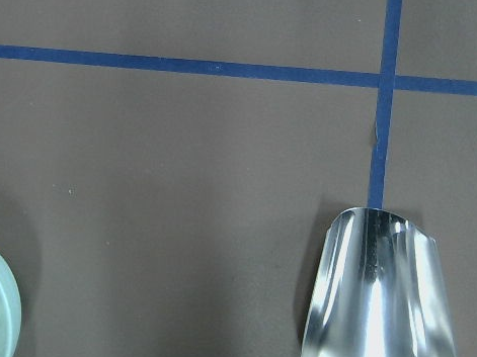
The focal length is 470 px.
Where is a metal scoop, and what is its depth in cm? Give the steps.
Position in the image: (379, 303)
Opposite edges: (315, 285), (444, 285)
Size in the image = 444 − 315 = 129 px
True size ≈ 8.5 cm
Depth = focal length × true size / size in the image = 470 × 8.5 / 129 = 31.0 cm
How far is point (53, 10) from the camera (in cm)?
35.5
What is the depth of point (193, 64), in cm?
34.3
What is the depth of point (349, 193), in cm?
33.0
